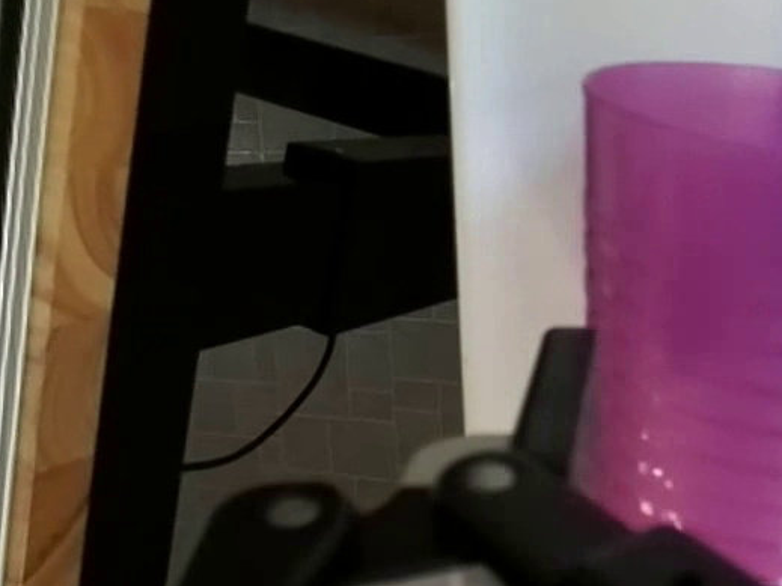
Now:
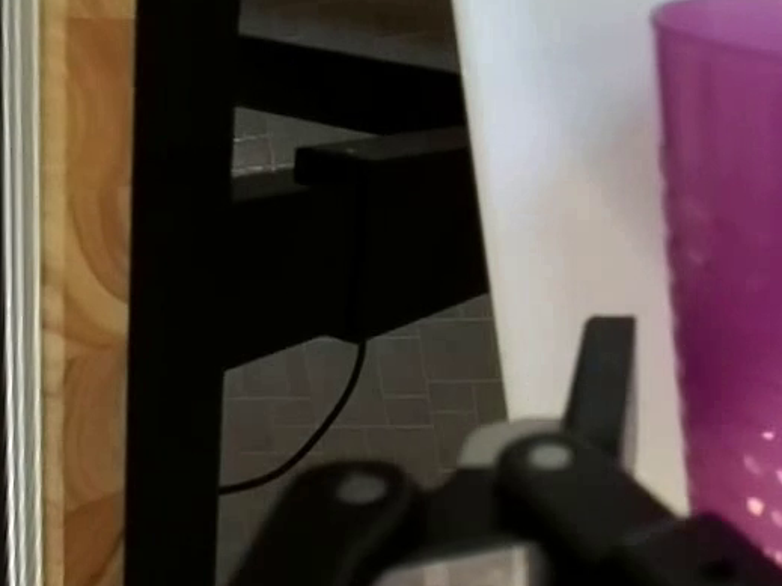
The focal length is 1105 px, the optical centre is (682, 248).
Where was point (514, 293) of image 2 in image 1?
[479, 300]
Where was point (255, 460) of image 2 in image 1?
[218, 441]
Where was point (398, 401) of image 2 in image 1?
[364, 396]
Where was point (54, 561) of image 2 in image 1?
[20, 518]
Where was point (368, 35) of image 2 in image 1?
[367, 35]
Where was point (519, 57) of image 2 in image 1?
[501, 89]
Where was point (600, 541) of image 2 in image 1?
on the gripper
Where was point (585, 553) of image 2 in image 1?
on the gripper
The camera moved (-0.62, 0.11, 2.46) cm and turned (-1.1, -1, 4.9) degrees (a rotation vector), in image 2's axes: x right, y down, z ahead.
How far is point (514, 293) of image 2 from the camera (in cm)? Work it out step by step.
Match in image 1: (479, 300)
Lens distortion: small
Without the rotation = (479, 300) rotated by (1.1, 1, -4.9) degrees = (503, 295)
Parallax in x = 503 - 514 = -11 px
Pixels from centre = 503 - 682 = -179 px
Depth = (focal length * move right - pixels from centre * move ahead) / parallax = (1105 * (-0.62) - (-179) * 2.46) / (-11) = (-685.1 - (-440.34)) / (-11) = -244.76 / (-11) = 22.3 cm
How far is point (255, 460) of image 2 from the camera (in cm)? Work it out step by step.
Match in image 1: (218, 441)
Lens distortion: small
Without the rotation = (218, 441) rotated by (1.1, 1, -4.9) degrees = (259, 456)
Parallax in x = 259 - 255 = 4 px, too small to triangulate
Depth by eye: about 146.9 cm
